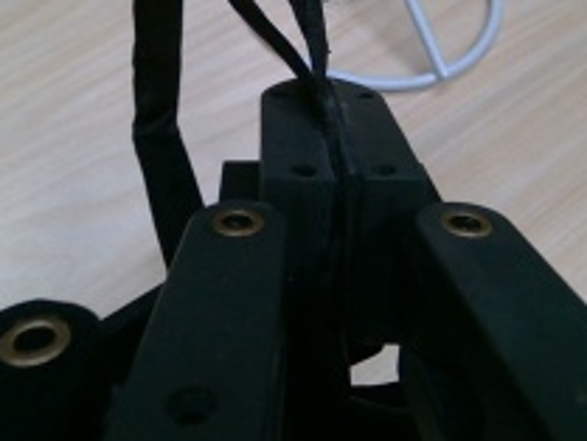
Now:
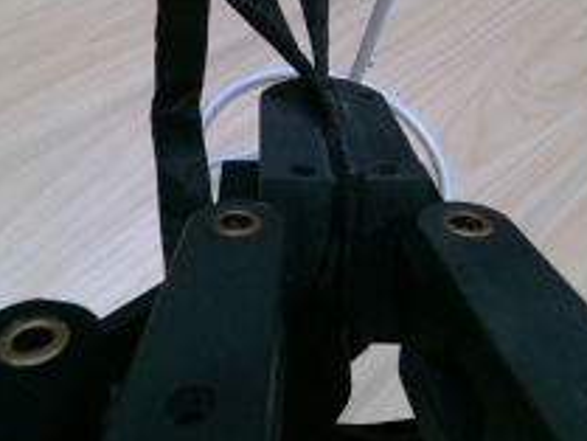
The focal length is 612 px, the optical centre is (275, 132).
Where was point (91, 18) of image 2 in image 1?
out of view
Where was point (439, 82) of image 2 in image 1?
out of view
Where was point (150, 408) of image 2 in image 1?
on the gripper
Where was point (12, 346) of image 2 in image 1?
on the gripper
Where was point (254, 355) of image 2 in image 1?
on the gripper
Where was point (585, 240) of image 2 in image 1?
out of view
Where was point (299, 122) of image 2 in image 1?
on the gripper
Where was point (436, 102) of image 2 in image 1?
out of view
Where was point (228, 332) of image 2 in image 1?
on the gripper
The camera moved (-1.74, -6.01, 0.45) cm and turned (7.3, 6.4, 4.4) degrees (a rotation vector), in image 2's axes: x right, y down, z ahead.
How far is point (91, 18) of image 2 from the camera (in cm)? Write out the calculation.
Match in image 1: out of view, so can't triangulate
Depth: about 36.4 cm
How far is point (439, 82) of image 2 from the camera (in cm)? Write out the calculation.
Match in image 1: out of view, so can't triangulate
Depth: about 37.4 cm
